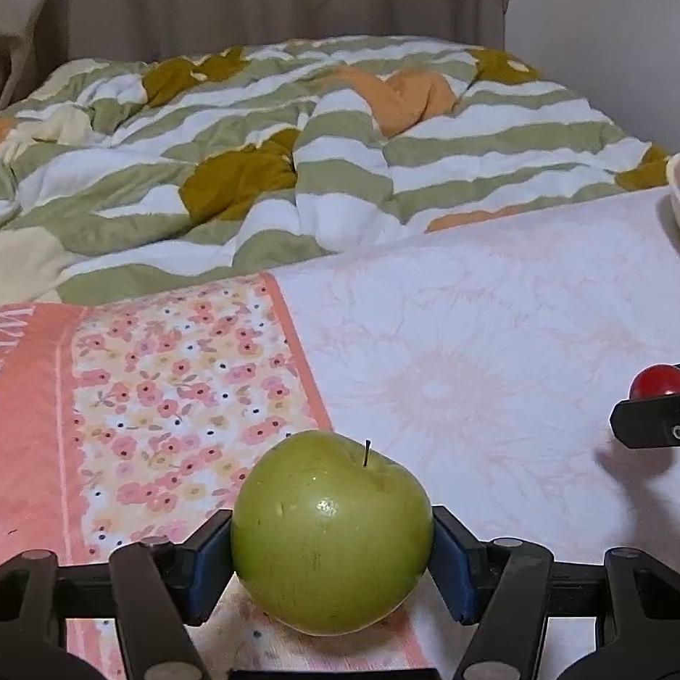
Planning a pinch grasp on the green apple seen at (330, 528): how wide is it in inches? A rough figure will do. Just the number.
2
